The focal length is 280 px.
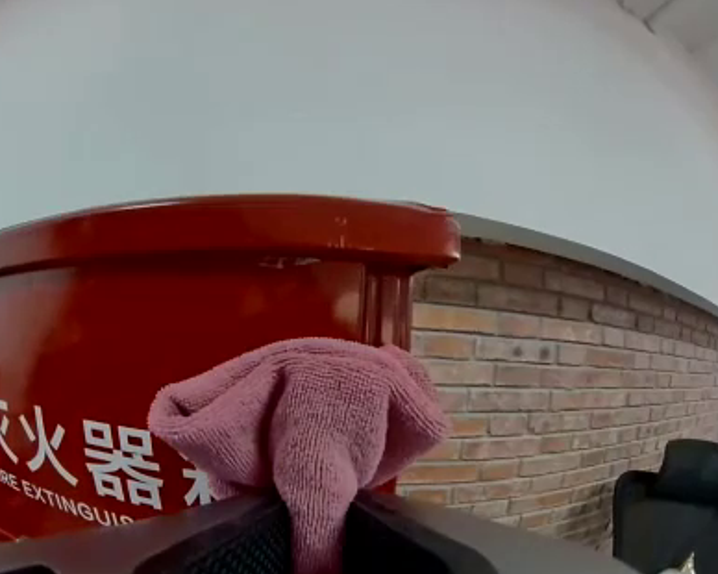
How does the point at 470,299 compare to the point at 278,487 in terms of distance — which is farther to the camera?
the point at 470,299

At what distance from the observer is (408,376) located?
95 mm

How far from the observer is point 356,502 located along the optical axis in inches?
2.92

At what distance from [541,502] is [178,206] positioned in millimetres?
959

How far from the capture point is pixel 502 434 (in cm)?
56.8

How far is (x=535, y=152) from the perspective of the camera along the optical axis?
20.79 inches

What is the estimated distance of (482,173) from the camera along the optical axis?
49.7 cm

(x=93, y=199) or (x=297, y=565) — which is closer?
(x=297, y=565)

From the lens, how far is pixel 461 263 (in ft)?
1.962

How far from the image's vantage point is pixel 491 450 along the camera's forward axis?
55.9 centimetres

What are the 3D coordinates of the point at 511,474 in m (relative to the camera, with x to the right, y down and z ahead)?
(0.395, 0.441, 0.560)

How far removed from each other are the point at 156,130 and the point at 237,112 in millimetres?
152

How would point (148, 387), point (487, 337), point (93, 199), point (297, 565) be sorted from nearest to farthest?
point (297, 565), point (148, 387), point (93, 199), point (487, 337)

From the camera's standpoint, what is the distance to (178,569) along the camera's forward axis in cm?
3.2

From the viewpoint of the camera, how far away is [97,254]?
3.75 inches

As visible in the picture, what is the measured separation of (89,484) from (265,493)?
0.111m

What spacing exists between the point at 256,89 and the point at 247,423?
0.570 m

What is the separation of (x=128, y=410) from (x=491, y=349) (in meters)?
0.639

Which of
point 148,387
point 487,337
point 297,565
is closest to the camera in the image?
point 297,565

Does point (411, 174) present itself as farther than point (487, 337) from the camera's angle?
No

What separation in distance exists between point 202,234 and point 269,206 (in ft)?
0.091

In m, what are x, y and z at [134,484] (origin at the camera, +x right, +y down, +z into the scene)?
(-0.107, 0.090, 0.087)

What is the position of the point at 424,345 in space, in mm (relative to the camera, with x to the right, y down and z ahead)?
(136, 116, 563)
